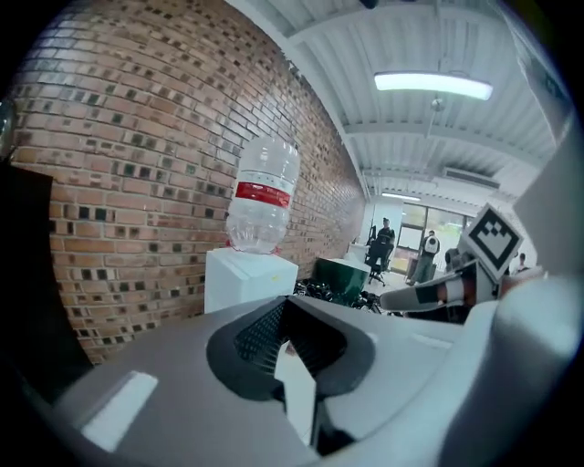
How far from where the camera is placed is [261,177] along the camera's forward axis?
430 mm

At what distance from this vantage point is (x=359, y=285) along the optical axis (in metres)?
1.592

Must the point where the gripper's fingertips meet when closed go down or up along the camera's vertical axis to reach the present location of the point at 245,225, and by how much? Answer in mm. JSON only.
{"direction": "up", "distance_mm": 76}

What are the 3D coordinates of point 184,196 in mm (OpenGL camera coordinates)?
(-468, 159, -511)

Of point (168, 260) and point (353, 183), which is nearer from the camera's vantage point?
point (168, 260)

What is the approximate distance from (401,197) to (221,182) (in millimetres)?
4836

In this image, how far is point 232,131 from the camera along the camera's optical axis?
604 mm

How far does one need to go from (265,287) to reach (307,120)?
4.592 feet

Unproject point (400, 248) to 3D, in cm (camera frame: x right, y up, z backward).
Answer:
(375.7, -55.7, -401.5)

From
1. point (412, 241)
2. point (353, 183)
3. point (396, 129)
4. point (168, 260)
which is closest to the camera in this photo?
point (168, 260)

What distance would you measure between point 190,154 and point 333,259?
225.8 centimetres

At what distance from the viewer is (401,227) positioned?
402.2 centimetres

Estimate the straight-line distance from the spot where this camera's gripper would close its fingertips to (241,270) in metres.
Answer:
0.337

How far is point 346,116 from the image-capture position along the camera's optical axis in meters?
1.739

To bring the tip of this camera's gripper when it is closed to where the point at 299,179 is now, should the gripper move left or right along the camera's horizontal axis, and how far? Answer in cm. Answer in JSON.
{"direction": "right", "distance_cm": 6.9}

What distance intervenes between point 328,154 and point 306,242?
111.2cm

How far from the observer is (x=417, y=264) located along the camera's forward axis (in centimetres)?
301.9

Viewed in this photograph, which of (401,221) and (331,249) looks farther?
(401,221)

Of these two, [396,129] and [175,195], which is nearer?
[175,195]

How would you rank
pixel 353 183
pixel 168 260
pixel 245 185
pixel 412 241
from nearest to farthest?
pixel 245 185, pixel 168 260, pixel 353 183, pixel 412 241

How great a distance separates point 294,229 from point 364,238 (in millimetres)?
4107

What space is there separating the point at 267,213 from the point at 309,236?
111.4 centimetres

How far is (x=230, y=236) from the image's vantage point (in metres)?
0.486

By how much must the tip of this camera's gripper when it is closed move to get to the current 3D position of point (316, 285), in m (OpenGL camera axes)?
(0.229, -0.451, -1.126)

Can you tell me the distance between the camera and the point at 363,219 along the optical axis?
14.870ft

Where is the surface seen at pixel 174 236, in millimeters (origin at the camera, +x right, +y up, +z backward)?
(-515, -19, -506)

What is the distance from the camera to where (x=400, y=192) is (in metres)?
3.838
